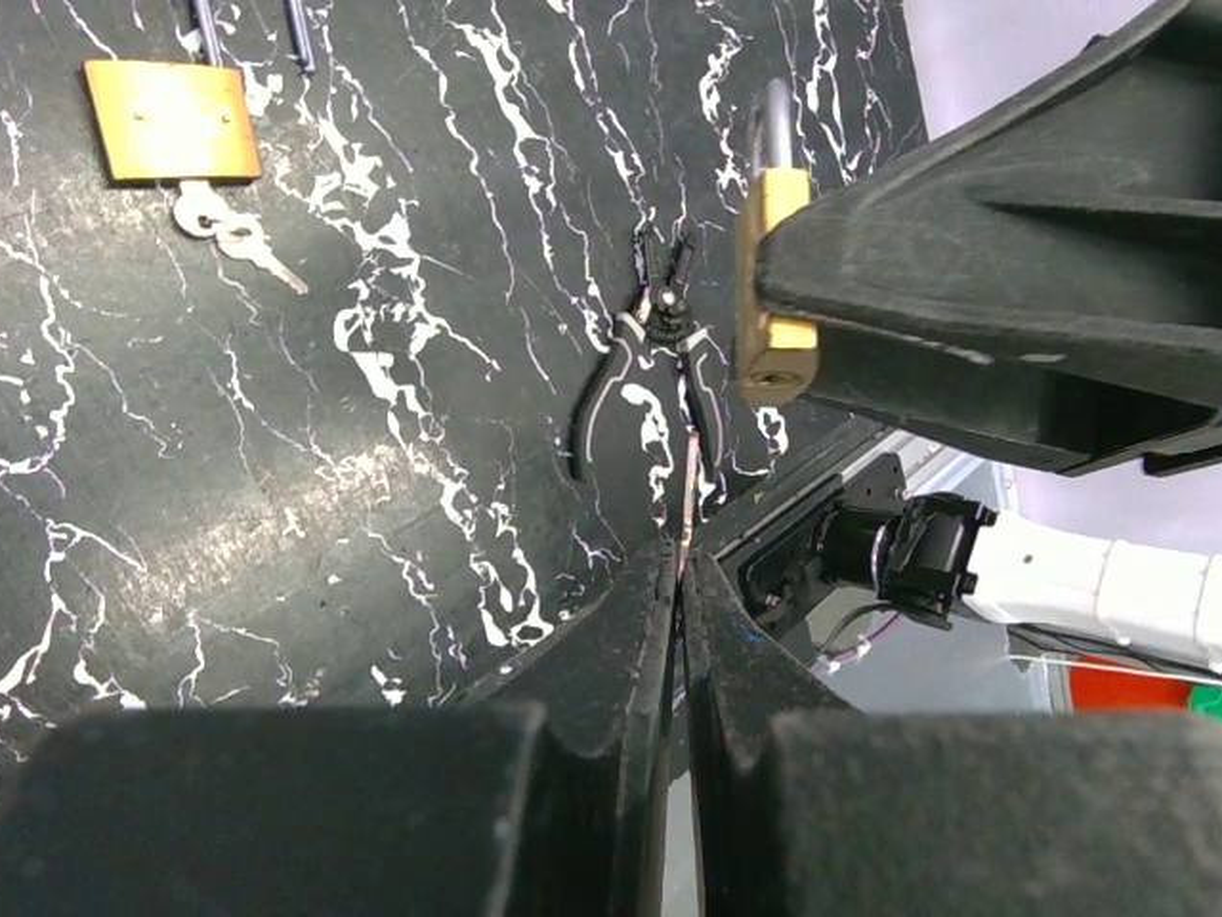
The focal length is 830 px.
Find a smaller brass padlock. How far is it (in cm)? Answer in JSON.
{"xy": [172, 109], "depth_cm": 33.5}
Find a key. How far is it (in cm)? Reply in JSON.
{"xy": [241, 237], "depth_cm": 36.6}
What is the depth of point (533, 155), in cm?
46.3
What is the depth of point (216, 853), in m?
0.030
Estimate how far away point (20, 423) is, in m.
0.323
